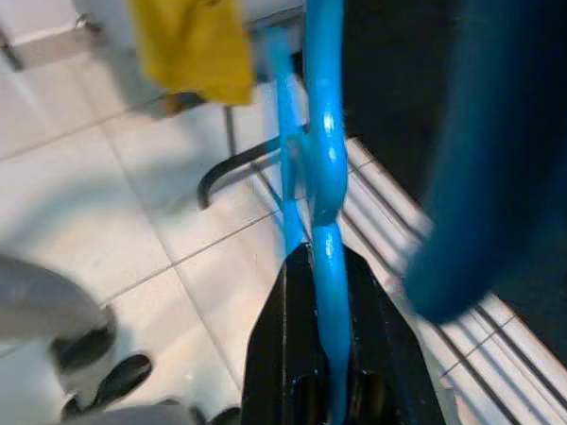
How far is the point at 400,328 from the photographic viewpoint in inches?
2.92

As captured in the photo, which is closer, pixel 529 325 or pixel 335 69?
pixel 335 69

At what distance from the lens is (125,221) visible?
1.01 metres

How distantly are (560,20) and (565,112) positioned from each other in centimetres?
1.8

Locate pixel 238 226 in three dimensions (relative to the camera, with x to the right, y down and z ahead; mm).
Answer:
(-118, 36, 1013)

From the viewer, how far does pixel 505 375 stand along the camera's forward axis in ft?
2.76

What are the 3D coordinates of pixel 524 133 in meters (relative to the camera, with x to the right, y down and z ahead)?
(0.051, -0.017, 0.081)

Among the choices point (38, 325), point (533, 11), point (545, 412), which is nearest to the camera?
point (533, 11)

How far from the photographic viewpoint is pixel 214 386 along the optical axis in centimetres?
81.6

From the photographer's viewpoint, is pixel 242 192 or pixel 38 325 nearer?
pixel 38 325

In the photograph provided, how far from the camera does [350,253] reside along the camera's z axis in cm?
9.3

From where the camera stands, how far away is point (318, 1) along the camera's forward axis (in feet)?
0.25

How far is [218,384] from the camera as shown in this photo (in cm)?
81.8

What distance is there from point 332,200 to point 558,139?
0.165 ft

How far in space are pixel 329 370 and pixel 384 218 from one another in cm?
99.2

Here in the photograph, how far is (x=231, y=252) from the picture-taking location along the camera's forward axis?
3.203 ft

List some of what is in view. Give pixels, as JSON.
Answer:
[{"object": "blue hanger", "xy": [323, 123]}]

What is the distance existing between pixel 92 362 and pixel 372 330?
0.63 meters
